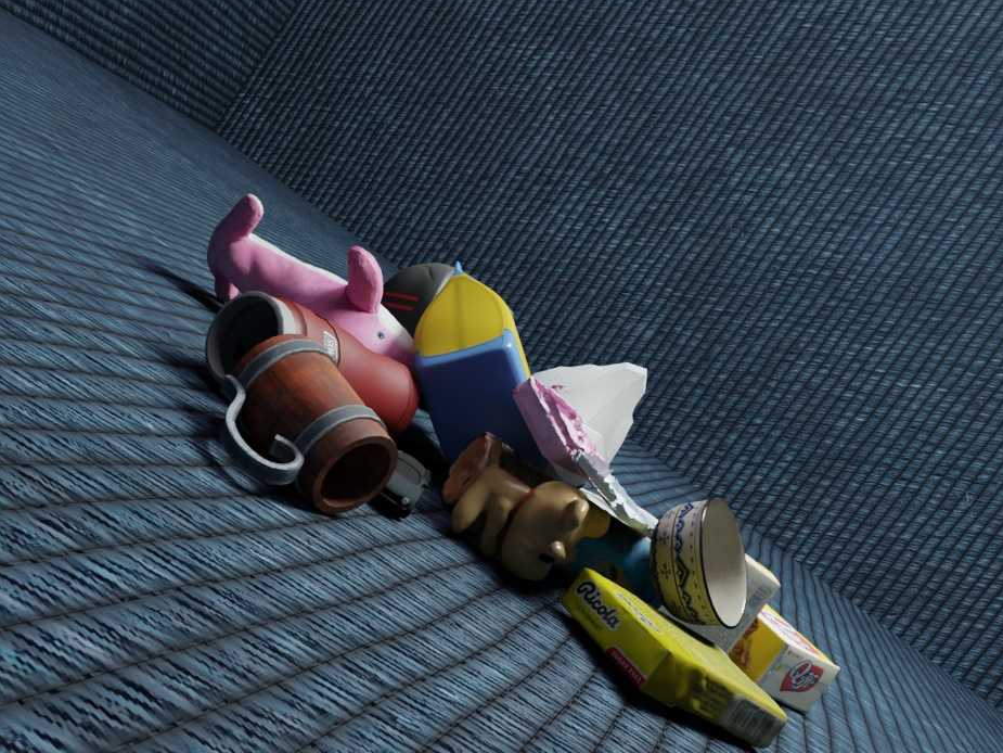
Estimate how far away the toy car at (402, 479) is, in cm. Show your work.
Opposite edges: (415, 458), (391, 512)
Actual span: about 4.8 cm
Apparent span = sqrt((415 - 391)^2 + (512 - 458)^2) = 59 px
Focal length: about 990 px
Depth = focal length * actual span / apparent span = 990 * 4.8 / 59 = 80.5 cm
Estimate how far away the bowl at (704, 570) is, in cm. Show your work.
Opposite edges: (698, 501), (698, 624)
Actual span: about 11.0 cm
Apparent span = 624 - 501 = 123 px
Depth = focal length * actual span / apparent span = 990 * 11.0 / 123 = 88.5 cm
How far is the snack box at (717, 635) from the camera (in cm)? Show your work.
Opposite edges: (752, 557), (692, 632)
Actual span: about 9.7 cm
Apparent span = sqrt((752 - 692)^2 + (632 - 557)^2) = 96 px
Depth = focal length * actual span / apparent span = 990 * 9.7 / 96 = 100.0 cm
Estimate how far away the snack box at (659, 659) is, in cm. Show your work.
Opposite edges: (563, 595), (778, 733)
Actual span: about 20.6 cm
Apparent span = sqrt((778 - 563)^2 + (733 - 595)^2) = 255 px
Depth = focal length * actual span / apparent span = 990 * 20.6 / 255 = 80.0 cm
